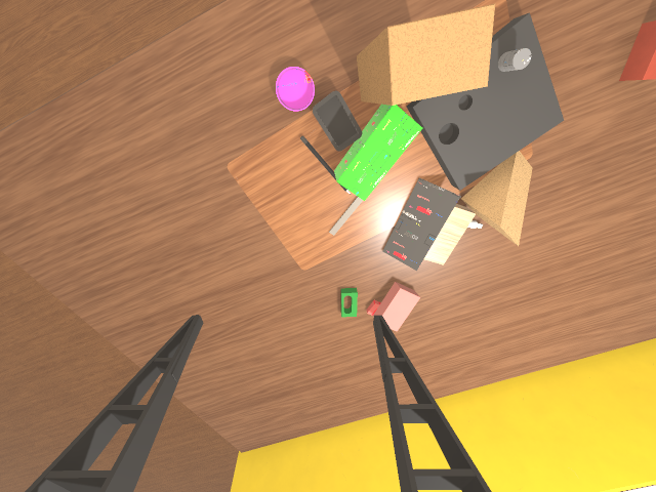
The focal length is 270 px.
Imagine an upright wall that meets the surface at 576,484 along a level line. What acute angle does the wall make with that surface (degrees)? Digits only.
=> 0
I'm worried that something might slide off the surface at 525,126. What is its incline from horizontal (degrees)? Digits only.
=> 0
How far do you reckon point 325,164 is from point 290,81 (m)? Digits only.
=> 0.129
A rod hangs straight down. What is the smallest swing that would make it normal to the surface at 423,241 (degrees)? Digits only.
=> 34
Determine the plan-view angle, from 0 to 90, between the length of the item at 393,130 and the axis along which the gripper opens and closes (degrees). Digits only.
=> 55
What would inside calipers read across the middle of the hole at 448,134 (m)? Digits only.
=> 0.031
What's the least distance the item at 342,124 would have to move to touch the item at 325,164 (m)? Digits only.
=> 0.027
